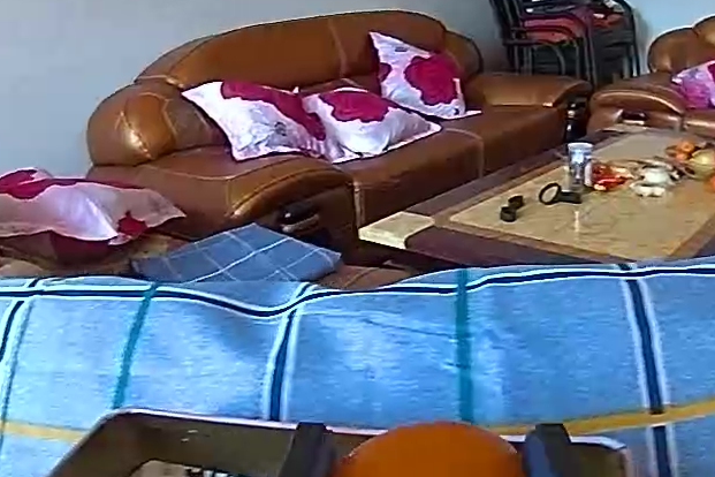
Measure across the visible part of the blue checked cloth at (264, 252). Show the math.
True size ≈ 37.7 cm
Edges: (160, 253), (333, 252)
Size in the image = √((333 − 160)² + (253 − 252)²) = 173 px
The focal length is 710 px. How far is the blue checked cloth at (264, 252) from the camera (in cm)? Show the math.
Distance = focal length × true size ÷ size in the image = 710 × 37.7 ÷ 173 = 154.7 cm
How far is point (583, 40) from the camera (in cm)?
359.5
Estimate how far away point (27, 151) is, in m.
2.220
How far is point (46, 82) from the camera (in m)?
2.229
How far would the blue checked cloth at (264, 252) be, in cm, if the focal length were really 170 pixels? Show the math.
Distance = focal length × true size ÷ size in the image = 170 × 37.7 ÷ 173 = 37.0 cm
